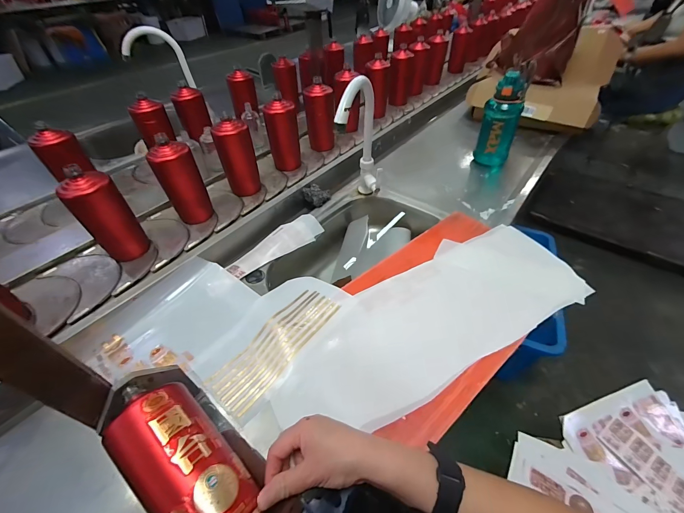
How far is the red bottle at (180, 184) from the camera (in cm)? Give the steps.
Opposite edges: (157, 133), (205, 221)
Actual size ≈ 21.8 cm
Size in the image = √((205 − 157)² + (221 − 133)²) = 100 px
Focal length ≈ 300 px
Depth = focal length × actual size ÷ size in the image = 300 × 21.8 ÷ 100 = 65.4 cm
